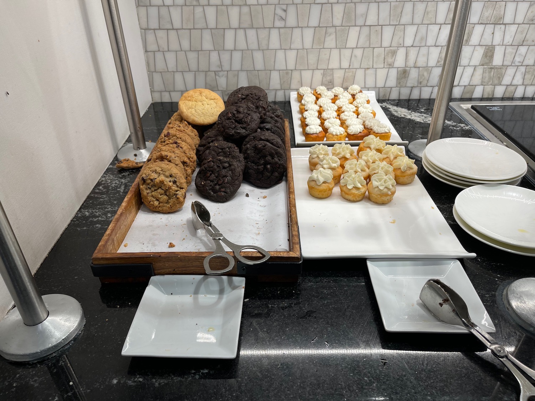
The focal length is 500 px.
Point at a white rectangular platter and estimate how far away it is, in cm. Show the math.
Position in the image: (370, 223)
Edge pixels: (296, 208), (474, 253)
Size in pixels = sqrt((474 - 296)^2 + (253 - 208)^2) = 184 px
Real size: about 30.8 cm
Depth = focal length * real size / size in pixels = 500 * 30.8 / 184 = 83.7 cm
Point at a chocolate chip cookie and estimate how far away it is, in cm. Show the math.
Position in the image: (162, 187)
Edge pixels: (152, 162), (173, 211)
Size in pixels = sqrt((173 - 152)^2 + (211 - 162)^2) = 53 px
Real size: about 9.3 cm
Depth = focal length * real size / size in pixels = 500 * 9.3 / 53 = 87.7 cm
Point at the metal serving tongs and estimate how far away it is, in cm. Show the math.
Position in the image: (217, 239)
Edge pixels: (191, 212), (255, 264)
Size in pixels = sqrt((255 - 191)^2 + (264 - 212)^2) = 82 px
Real size: about 12.9 cm
Depth = focal length * real size / size in pixels = 500 * 12.9 / 82 = 78.7 cm
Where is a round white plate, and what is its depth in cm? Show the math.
Position in the image: (475, 158)
Edge pixels: (425, 149), (527, 168)
Size in pixels = sqrt((527 - 425)^2 + (168 - 149)^2) = 104 px
Real size: about 20.2 cm
Depth = focal length * real size / size in pixels = 500 * 20.2 / 104 = 97.1 cm
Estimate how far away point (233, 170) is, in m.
0.910
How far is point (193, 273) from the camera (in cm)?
73.2
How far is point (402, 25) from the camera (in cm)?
132.7
